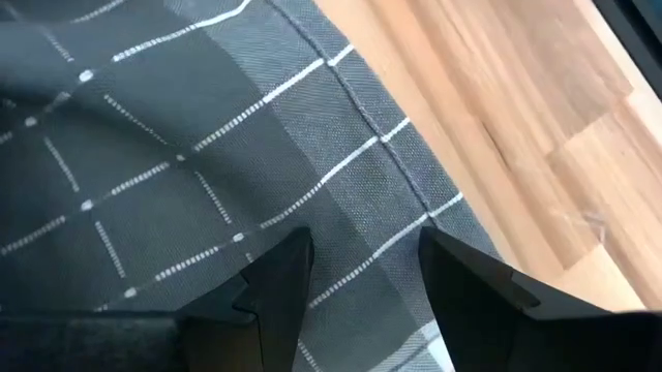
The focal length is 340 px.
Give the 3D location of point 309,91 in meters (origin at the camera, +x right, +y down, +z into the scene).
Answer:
(-0.007, -0.031, 0.105)

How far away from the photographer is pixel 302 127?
0.344 ft

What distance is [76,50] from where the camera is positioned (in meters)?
0.10

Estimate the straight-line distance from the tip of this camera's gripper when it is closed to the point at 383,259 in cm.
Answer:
0.7

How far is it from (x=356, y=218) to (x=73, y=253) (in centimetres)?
8.3

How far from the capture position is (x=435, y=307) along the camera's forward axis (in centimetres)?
9.1

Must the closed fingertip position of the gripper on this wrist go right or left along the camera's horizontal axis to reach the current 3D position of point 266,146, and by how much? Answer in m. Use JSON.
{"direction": "left", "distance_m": 0.031}

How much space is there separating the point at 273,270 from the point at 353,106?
2.26 inches

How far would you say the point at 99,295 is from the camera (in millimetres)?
96

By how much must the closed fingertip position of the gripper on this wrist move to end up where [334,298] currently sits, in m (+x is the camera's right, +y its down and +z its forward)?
(-0.010, 0.015, -0.004)

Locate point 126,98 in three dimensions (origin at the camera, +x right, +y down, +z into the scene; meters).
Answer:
(-0.061, -0.027, 0.098)

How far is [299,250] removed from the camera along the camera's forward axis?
8.8 cm

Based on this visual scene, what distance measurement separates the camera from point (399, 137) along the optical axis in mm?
107

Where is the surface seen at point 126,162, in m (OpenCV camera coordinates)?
(-0.063, -0.008, 0.101)

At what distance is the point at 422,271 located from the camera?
100 millimetres

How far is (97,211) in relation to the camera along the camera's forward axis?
3.86 inches

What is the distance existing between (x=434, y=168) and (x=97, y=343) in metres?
0.10

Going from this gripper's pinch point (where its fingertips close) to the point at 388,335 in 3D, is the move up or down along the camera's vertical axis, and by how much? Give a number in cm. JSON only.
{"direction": "down", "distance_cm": 2.8}

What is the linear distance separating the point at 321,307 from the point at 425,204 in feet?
0.15

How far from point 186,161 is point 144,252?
3.0cm

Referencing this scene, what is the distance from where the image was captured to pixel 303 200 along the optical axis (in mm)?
105

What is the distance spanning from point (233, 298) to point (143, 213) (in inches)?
2.19
